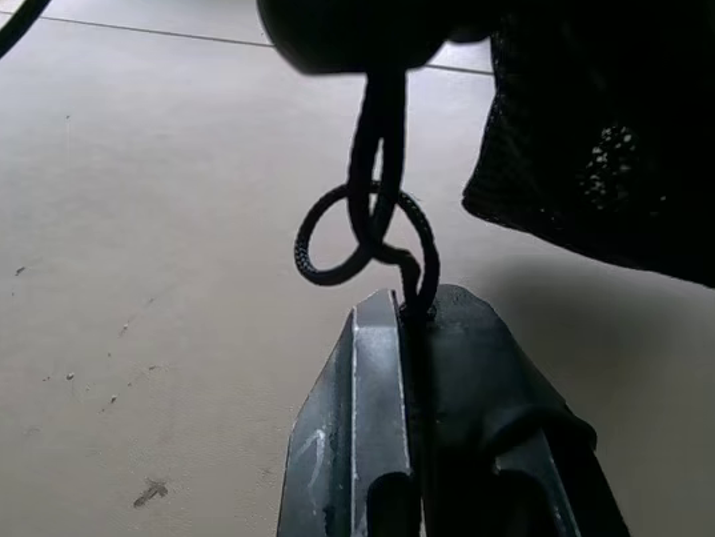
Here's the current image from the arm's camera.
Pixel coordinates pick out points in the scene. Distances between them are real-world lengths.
**Question:** Judging from the image, how far is point (113, 384) from point (446, 363)?
**Answer:** 11.4 cm

**Question:** Judging from the image, how far is point (15, 383) from point (220, 407)?
**Answer:** 6.7 cm

**Question:** Judging from the image, how far is point (28, 261) from point (201, 509)?
**Answer:** 12.5 cm

**Question:** Hey, which is nearer the camera, point (220, 407) or point (28, 261)?
**Answer:** point (220, 407)

**Question:** Estimate the distance between the camera and point (113, 384).
**Answer:** 14.8 cm

